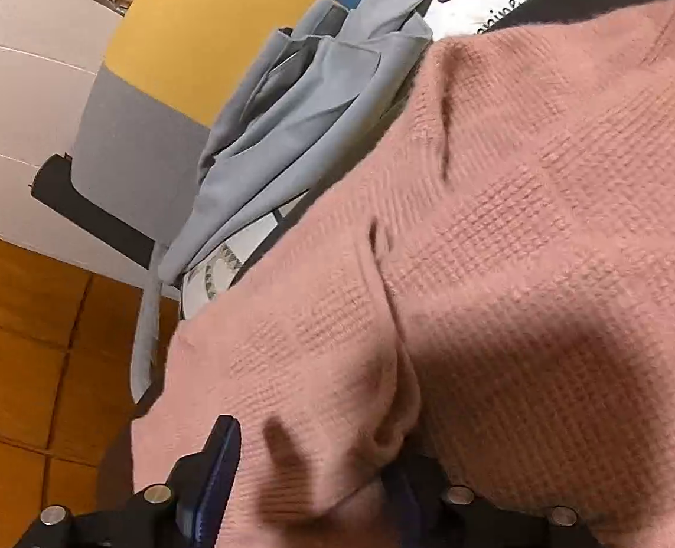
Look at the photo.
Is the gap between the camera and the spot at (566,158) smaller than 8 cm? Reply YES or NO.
NO
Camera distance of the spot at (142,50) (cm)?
59.0 cm
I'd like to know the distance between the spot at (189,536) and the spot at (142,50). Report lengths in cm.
85.1 cm
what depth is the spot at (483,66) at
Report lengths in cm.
14.4 cm
